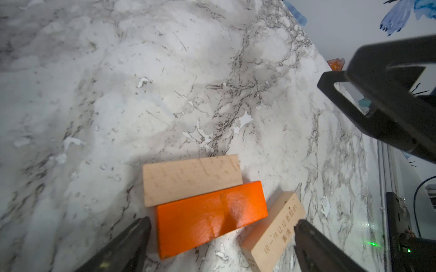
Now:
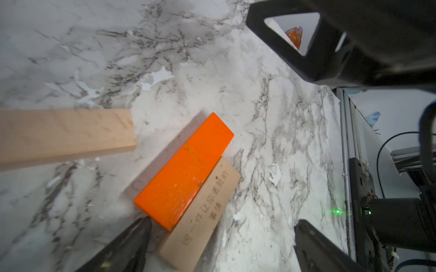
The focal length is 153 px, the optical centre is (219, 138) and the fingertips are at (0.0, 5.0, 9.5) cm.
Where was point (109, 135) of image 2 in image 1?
[228, 176]
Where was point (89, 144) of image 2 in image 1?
[219, 184]
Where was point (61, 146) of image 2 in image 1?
[206, 186]
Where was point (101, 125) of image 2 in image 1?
[223, 168]
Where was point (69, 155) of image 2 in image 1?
[209, 192]
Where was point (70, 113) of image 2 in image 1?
[207, 160]
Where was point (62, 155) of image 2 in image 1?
[206, 192]
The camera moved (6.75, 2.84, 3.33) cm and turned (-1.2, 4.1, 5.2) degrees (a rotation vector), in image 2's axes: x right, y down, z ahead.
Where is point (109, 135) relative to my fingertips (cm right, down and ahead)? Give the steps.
Same point in image 1: (228, 176)
Lens distortion: small
With the camera's turn undone = (228, 176) rotated by (1.2, -4.1, -5.2) degrees = (220, 172)
Parallax in x = 220 − 109 = 111 px
Pixels from centre = 220 − 219 = 1 px
Depth = (focal length × move right − pixels from centre × move ahead) ÷ parallax = (153 × 6.75 − 1 × 3.33) ÷ 111 = (1032.75 − 3.33) ÷ 111 = 1029.42 ÷ 111 = 9.3 cm
Right of the camera = (x − centre x) × depth ÷ focal length = (109 − 219) × 9.3 ÷ 153 = -6.7 cm
Down from the camera = (y − centre y) × depth ÷ focal length = (135 − 138) × 9.3 ÷ 153 = -0.2 cm
Offset = (right, down, depth) − fingertips = (-6.7, -0.2, 9.3) − (0.0, 5.0, 9.5) = (-6.7, -5.2, -0.2) cm
Between the fingers? no
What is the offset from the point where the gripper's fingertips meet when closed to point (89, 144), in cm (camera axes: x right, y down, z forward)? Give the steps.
Same point in image 1: (219, 184)
Lens distortion: small
With the camera's turn undone = (219, 184) rotated by (1.2, -4.1, -5.2) degrees = (212, 181)
Parallax in x = 212 − 89 = 123 px
Pixels from centre = 212 − 219 = -7 px
Depth = (focal length × move right − pixels from centre × move ahead) ÷ parallax = (153 × 6.75 − (-7) × 3.33) ÷ 123 = (1032.75 − (-23.31)) ÷ 123 = 1056.06 ÷ 123 = 8.6 cm
Right of the camera = (x − centre x) × depth ÷ focal length = (89 − 219) × 8.6 ÷ 153 = -7.3 cm
Down from the camera = (y − centre y) × depth ÷ focal length = (144 − 138) × 8.6 ÷ 153 = 0.3 cm
Offset = (right, down, depth) − fingertips = (-7.3, 0.3, 8.6) − (0.0, 5.0, 9.5) = (-7.3, -4.7, -0.9) cm
Between the fingers? no
